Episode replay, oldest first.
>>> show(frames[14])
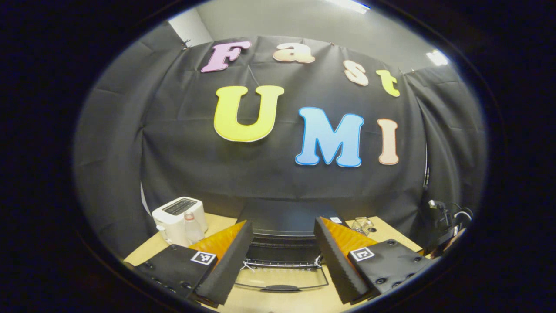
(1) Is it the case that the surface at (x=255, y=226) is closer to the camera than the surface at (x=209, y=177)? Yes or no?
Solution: yes
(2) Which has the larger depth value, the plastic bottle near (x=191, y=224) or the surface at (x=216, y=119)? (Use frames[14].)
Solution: surface at (x=216, y=119)
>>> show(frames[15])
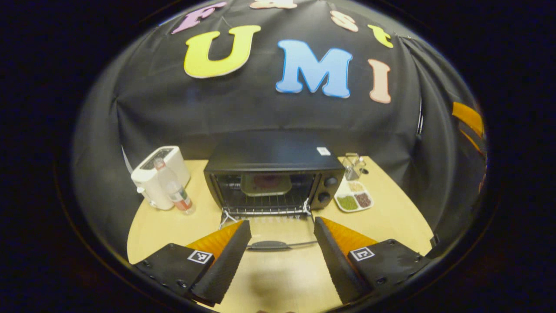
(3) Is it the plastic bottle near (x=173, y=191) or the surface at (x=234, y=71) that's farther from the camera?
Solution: surface at (x=234, y=71)
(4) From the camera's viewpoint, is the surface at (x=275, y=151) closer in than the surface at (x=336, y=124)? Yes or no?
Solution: yes
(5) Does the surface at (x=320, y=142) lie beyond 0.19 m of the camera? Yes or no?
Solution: yes
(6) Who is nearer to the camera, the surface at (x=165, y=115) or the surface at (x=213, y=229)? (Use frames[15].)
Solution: surface at (x=213, y=229)
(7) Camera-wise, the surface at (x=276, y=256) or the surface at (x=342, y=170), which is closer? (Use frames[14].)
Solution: surface at (x=276, y=256)
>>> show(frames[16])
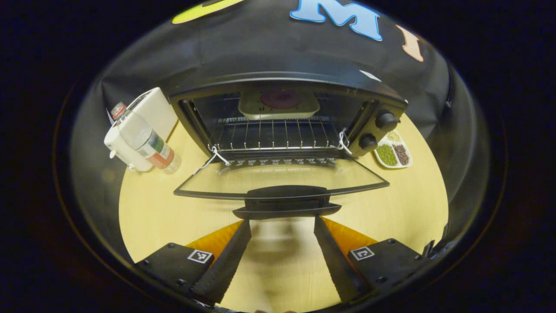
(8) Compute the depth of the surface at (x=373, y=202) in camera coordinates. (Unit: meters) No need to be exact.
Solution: 0.21
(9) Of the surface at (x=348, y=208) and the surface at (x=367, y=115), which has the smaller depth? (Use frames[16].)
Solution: surface at (x=367, y=115)
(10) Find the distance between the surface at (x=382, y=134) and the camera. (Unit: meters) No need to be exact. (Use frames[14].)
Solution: 0.62
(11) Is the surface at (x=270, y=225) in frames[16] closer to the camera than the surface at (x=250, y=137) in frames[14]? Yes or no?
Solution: yes
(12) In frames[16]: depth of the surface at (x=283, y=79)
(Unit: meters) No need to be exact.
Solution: 0.11
